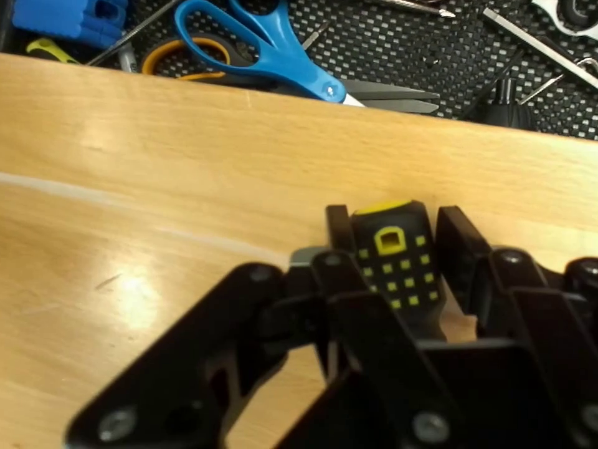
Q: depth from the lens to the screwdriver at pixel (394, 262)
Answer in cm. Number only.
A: 16.3
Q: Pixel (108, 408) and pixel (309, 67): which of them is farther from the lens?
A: pixel (309, 67)
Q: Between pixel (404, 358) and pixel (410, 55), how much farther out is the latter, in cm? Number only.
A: 19.4
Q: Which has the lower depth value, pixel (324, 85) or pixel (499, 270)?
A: pixel (499, 270)
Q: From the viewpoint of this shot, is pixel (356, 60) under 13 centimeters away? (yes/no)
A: No
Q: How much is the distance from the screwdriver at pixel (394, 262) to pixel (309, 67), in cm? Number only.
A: 16.2
